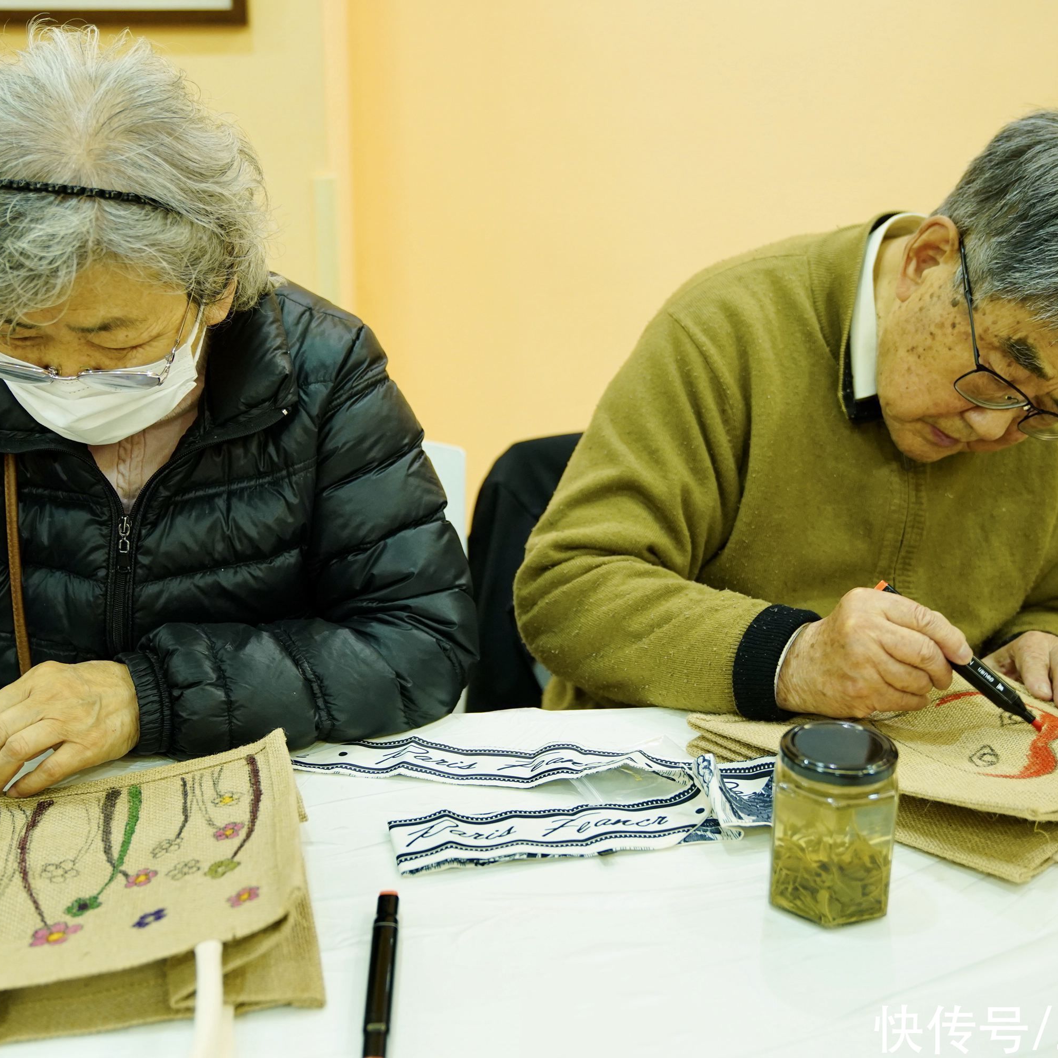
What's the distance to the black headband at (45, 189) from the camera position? It's 89.7 centimetres away.
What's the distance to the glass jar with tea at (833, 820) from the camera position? It's 78.9 centimetres away.
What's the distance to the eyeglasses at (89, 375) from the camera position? It's 96.4 centimetres away.
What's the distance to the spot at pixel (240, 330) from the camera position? It's 106.8 centimetres away.
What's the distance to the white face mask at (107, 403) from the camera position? It's 98.0 centimetres away.
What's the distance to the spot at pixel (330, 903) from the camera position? It's 82.5 centimetres away.
